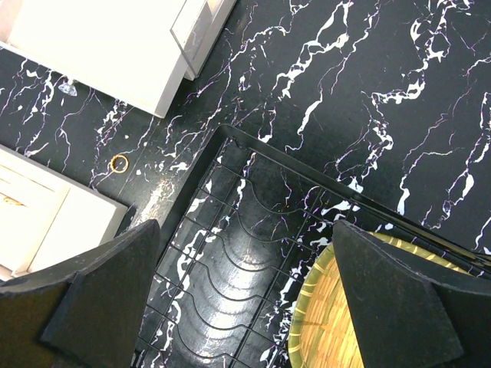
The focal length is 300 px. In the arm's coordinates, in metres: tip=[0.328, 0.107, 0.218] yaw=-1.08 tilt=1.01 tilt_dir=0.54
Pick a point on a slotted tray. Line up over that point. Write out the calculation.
Slotted tray: at (248, 226)
Going straight down, the gripper lands at: (260, 228)
Gap right in the image ≈ -0.015 m
Gap up in the image ≈ 0.002 m
Image right, in the arm's axes = (cos(yaw), sin(yaw)) = (cos(-1.08), sin(-1.08)) = (0.471, -0.882)
Image up, in the arm's axes = (-sin(yaw), cos(yaw)) = (0.882, 0.471)
Move = gap right × image right + gap up × image up = -0.015 × (0.471, -0.882) + 0.002 × (0.882, 0.471) = (-0.005, 0.014) m
Target = tip + move = (0.328, 0.107) + (-0.005, 0.014) = (0.323, 0.121) m
Distance to move = √((-0.005)² + 0.014²) = 0.015 m
Lined up before the move (within 0.02 m)? 0.015 < 0.02, so yes
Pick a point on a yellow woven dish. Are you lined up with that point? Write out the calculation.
Yellow woven dish: at (323, 341)
Going straight down, the gripper lands at: (260, 228)
Gap right in the image ≈ 0.062 m
Gap up in the image ≈ -0.113 m
Image right, in the arm's axes = (cos(yaw), sin(yaw)) = (cos(-1.08), sin(-1.08)) = (0.471, -0.882)
Image up, in the arm's axes = (-sin(yaw), cos(yaw)) = (0.882, 0.471)
Move = gap right × image right + gap up × image up = 0.062 × (0.471, -0.882) + (-0.113) × (0.882, 0.471) = (-0.070, -0.108) m
Target = tip + move = (0.328, 0.107) + (-0.070, -0.108) = (0.258, -0.001) m
Distance to move = √((-0.070)² + (-0.108)²) = 0.129 m
Lined up (within 0.02 m)? 0.129 ≥ 0.02, so no
